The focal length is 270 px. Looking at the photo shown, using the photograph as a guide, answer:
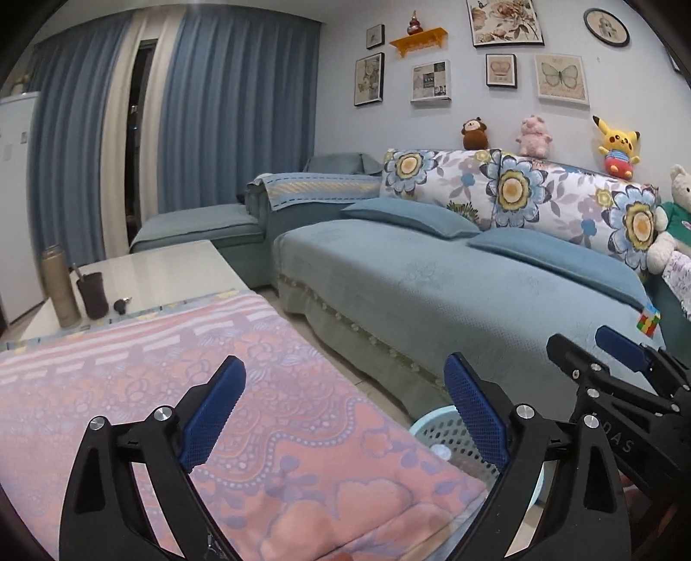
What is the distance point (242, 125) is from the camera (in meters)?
1.933

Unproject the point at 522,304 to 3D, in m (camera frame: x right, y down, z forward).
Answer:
(0.389, 0.040, 0.491)

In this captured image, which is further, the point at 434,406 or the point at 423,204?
the point at 423,204

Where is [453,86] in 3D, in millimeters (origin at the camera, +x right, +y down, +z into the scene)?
(648, -1200, 1165)

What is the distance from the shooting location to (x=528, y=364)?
1.327 feet

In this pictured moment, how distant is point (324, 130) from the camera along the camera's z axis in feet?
7.279

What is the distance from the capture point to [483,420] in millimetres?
75

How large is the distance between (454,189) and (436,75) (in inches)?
35.66

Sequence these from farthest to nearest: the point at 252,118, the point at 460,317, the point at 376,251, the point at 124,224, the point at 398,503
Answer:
the point at 252,118
the point at 124,224
the point at 376,251
the point at 460,317
the point at 398,503

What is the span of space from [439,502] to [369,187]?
58.16 inches

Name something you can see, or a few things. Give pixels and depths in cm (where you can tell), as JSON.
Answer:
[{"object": "pink patterned cloth", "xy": [182, 389]}, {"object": "gold flask", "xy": [58, 287]}, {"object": "basket", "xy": [436, 436], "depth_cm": 45.1}, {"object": "dark cup", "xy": [93, 294]}]

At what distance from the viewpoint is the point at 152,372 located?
0.296 metres

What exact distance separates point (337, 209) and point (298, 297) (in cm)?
49.5

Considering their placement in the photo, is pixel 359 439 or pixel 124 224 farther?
pixel 124 224

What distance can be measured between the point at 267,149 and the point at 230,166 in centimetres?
38.3

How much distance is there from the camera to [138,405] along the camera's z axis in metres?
0.236

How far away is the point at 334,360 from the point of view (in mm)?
971

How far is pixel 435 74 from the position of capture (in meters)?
1.197
